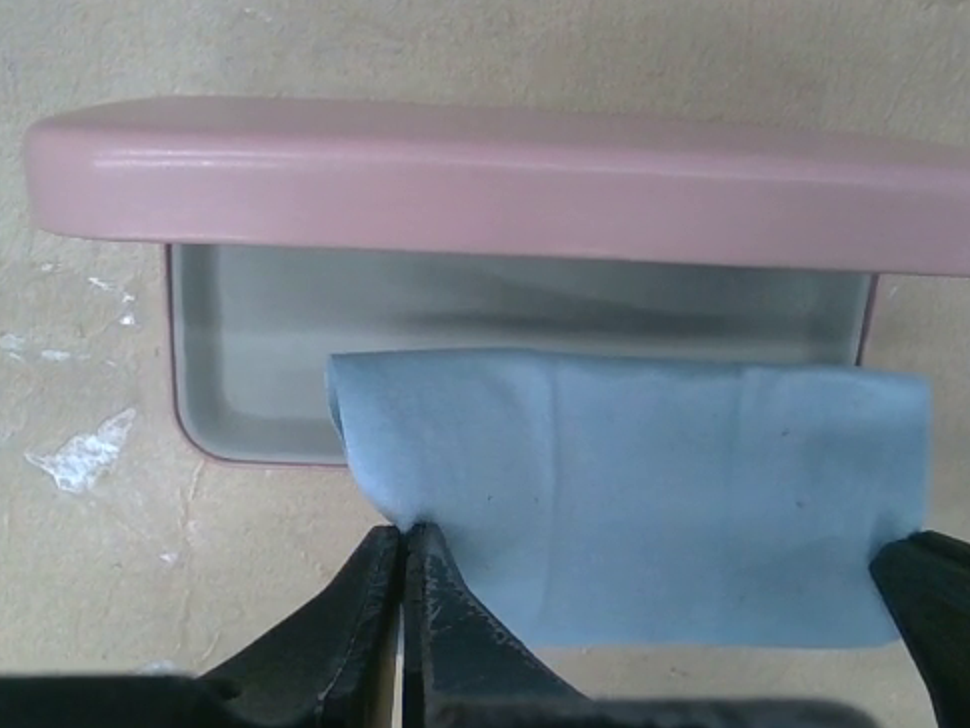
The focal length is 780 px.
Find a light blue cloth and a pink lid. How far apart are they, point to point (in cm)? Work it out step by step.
Light blue cloth: pixel (619, 499), depth: about 15.3 cm
Pink lid: pixel (165, 169), depth: about 9.9 cm
Offset in the image plane: about 8.5 cm
Depth offset = 15.3 - 9.9 = 5.4 cm
Total distance = sqrt(offset in the image plane^2 + depth offset^2) = sqrt(8.5^2 + 5.4^2) = 10.1 cm
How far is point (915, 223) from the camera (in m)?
0.106
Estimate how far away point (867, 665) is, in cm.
22.7
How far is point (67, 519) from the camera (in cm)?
20.5
